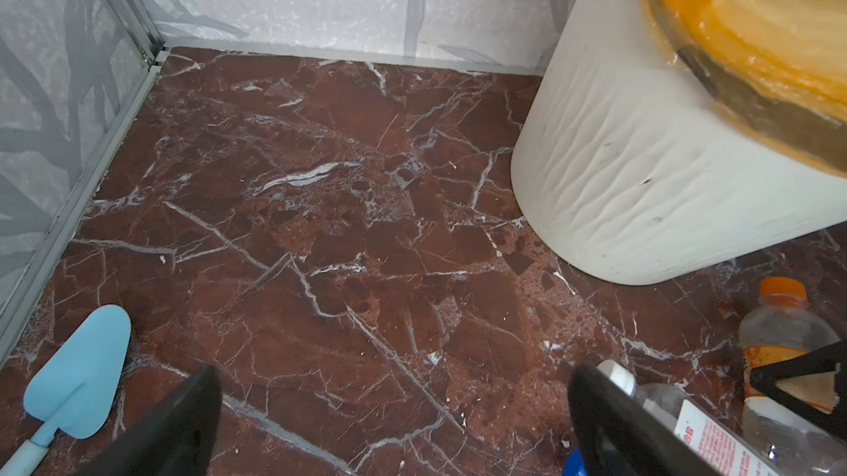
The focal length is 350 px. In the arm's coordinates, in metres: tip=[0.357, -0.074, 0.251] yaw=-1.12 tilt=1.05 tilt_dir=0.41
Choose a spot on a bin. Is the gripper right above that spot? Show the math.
Bin: pixel (618, 177)
Spot straight below the gripper: (376, 419)
Offset right in the image ~ 0.172 m
Offset up in the image ~ 0.135 m
Image right, in the arm's axes = (cos(yaw), sin(yaw)) = (cos(-1.12), sin(-1.12)) = (0.436, -0.900)
Image up, in the arm's axes = (-sin(yaw), cos(yaw)) = (0.900, 0.436)
Move = offset right * image right + offset up * image up = 0.172 * (0.436, -0.900) + 0.135 * (0.900, 0.436) = (0.196, -0.096) m
Target = tip + move = (0.357, -0.074) + (0.196, -0.096) = (0.553, -0.170) m
Distance to move = sqrt(0.196**2 + (-0.096)**2) = 0.218 m
Lined up (within 0.02 m)? 0.218 >= 0.02, so no
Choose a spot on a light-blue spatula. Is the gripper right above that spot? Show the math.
Light-blue spatula: pixel (76, 373)
Spot straight below the gripper: (376, 419)
Offset right in the image ~ -0.247 m
Offset up in the image ~ 0.033 m
Image right, in the arm's axes = (cos(yaw), sin(yaw)) = (cos(-1.12), sin(-1.12)) = (0.436, -0.900)
Image up, in the arm's axes = (-sin(yaw), cos(yaw)) = (0.900, 0.436)
Move = offset right * image right + offset up * image up = -0.247 * (0.436, -0.900) + 0.033 * (0.900, 0.436) = (-0.078, 0.237) m
Target = tip + move = (0.357, -0.074) + (-0.078, 0.237) = (0.279, 0.163) m
Distance to move = sqrt((-0.078)**2 + 0.237**2) = 0.250 m
Lined up (within 0.02 m)? 0.250 >= 0.02, so no
